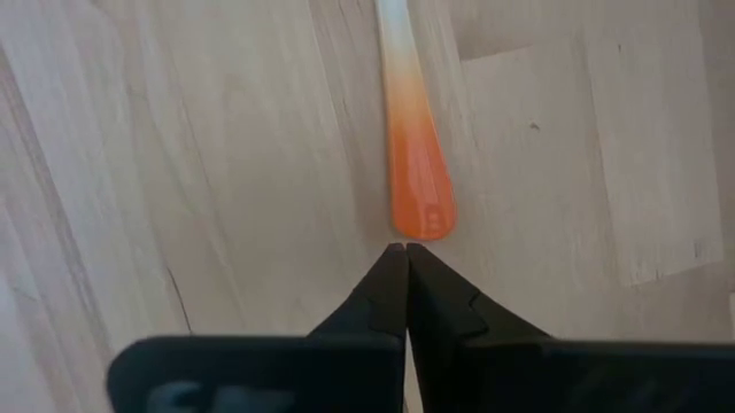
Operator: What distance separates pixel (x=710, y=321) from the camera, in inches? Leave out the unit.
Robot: 5.2
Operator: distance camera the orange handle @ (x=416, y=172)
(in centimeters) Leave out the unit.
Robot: 12.0
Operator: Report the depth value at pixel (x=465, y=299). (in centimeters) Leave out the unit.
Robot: 7.3
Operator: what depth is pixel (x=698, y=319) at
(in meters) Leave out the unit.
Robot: 0.132
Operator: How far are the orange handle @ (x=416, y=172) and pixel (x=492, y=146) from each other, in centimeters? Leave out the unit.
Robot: 2.6
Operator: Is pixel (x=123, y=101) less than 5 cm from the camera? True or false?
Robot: false
